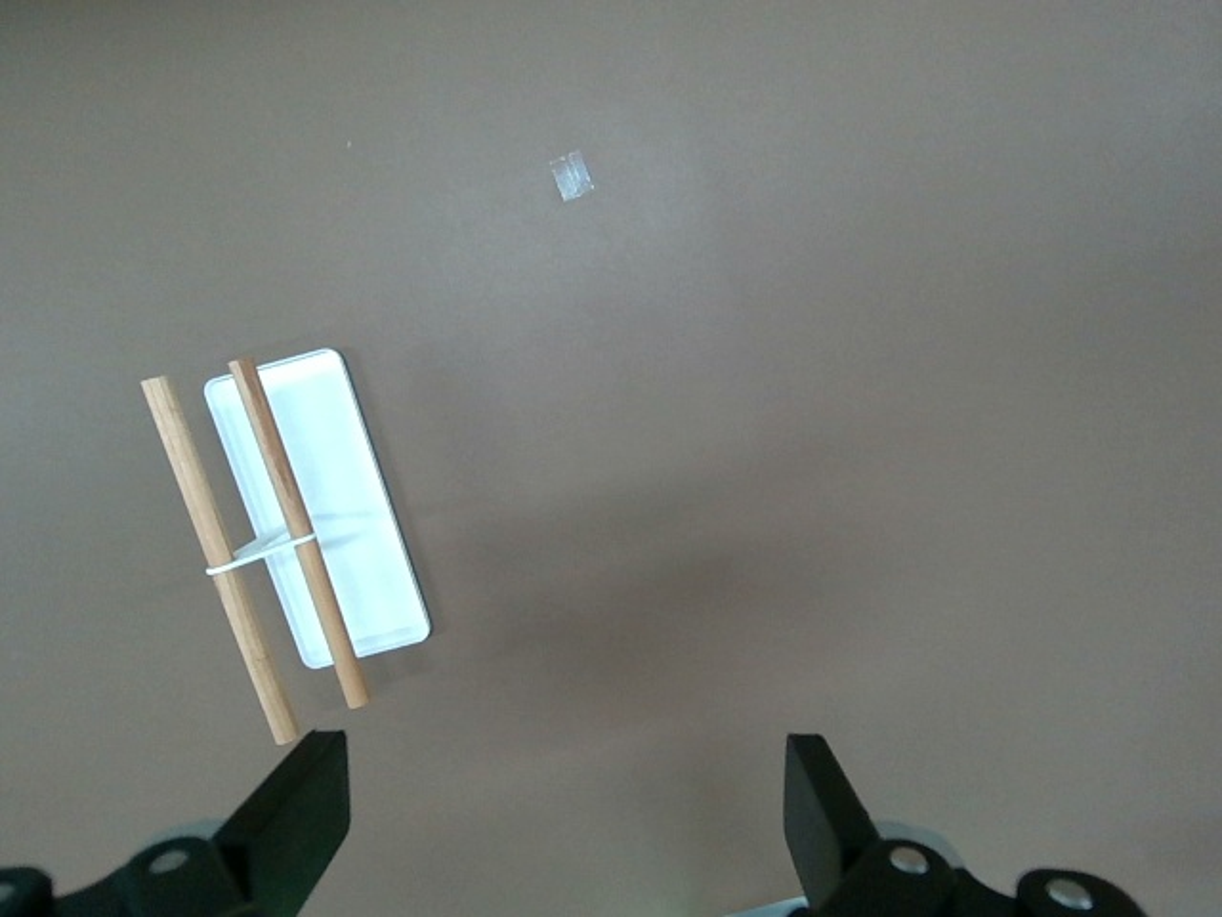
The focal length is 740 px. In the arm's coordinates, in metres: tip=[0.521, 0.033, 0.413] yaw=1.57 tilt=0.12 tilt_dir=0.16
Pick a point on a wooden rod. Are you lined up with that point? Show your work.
Wooden rod: pixel (159, 392)
Spot straight below the gripper: (594, 437)
Gap right in the image ≈ -0.253 m
Gap up in the image ≈ 0.053 m
Image right, in the arm's axes = (cos(yaw), sin(yaw)) = (cos(1.57), sin(1.57)) = (0.001, 1.000)
Image up, in the arm's axes = (-sin(yaw), cos(yaw)) = (-1.000, 0.001)
Move = gap right × image right + gap up × image up = -0.253 × (0.001, 1.000) + 0.053 × (-1.000, 0.001) = (-0.053, -0.253) m
New position = tip + move = (0.521, 0.033) + (-0.053, -0.253) = (0.468, -0.220) m
Length of the move = √((-0.053)² + (-0.253)²) = 0.258 m
Lined up (within 0.02 m)? 0.258 ≥ 0.02, so no
